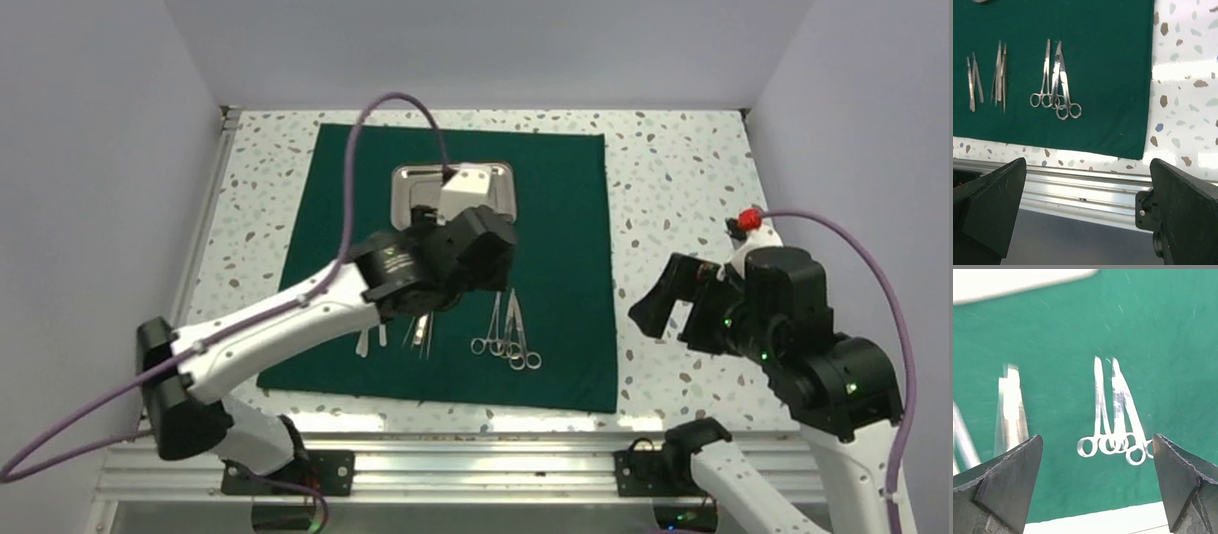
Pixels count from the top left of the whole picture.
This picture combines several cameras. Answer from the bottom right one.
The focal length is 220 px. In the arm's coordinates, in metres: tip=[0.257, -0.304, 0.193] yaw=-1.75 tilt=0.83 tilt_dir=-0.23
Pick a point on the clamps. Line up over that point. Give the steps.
Clamps: at (1119, 420)
Where the gripper would land: (1096, 418)
Error right in the image ≈ 0.034 m
Error up in the image ≈ -0.003 m
Image right, in the arm's axes = (cos(yaw), sin(yaw)) = (cos(-1.75), sin(-1.75)) = (-0.178, -0.984)
Image up, in the arm's axes = (-sin(yaw), cos(yaw)) = (0.984, -0.178)
Move = error right * image right + error up * image up = 0.034 * (-0.178, -0.984) + (-0.003) * (0.984, -0.178) = (-0.009, -0.033) m
Target = tip + move = (0.257, -0.304) + (-0.009, -0.033) = (0.248, -0.337) m
Length of the move = sqrt((-0.009)^2 + (-0.033)^2) = 0.034 m
Lined up before the move (within 0.02 m)? 0.034 >= 0.02, so no
